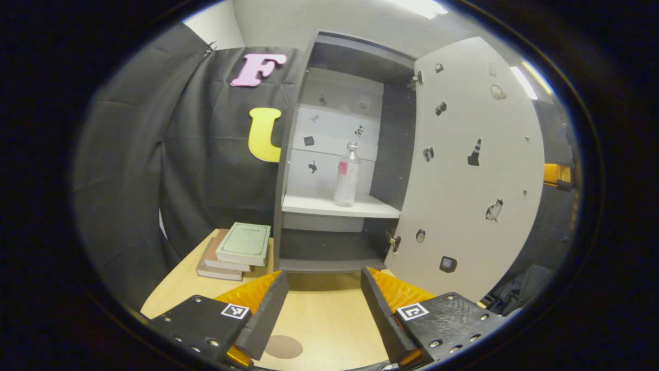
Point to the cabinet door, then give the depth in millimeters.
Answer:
(464, 180), 265 millimeters

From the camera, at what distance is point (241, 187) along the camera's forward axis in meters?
0.77

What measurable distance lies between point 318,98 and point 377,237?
68.1 centimetres

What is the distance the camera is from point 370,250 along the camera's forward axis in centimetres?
60.6

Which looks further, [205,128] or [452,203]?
[205,128]

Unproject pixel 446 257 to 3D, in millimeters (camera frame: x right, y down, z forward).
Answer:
(254, 173, 272)

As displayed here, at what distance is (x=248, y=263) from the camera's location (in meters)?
0.47

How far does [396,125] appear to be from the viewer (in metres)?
0.56

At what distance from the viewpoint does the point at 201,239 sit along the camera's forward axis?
74.1cm

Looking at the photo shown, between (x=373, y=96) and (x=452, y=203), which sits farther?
(x=373, y=96)

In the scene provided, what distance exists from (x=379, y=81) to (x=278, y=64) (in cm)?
61.6

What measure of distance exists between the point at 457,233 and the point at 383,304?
0.959ft

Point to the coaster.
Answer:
(283, 346)

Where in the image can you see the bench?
(326, 318)

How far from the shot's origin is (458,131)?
277 millimetres

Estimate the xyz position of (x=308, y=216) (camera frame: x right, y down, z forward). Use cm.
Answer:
(-8.6, 14.8, 70.1)

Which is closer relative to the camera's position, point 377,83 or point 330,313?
point 330,313

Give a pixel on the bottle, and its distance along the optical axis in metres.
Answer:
(347, 175), 0.470 metres

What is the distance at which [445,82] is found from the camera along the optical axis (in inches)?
11.00

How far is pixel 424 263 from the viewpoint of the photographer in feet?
1.09

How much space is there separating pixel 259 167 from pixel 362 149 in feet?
1.63
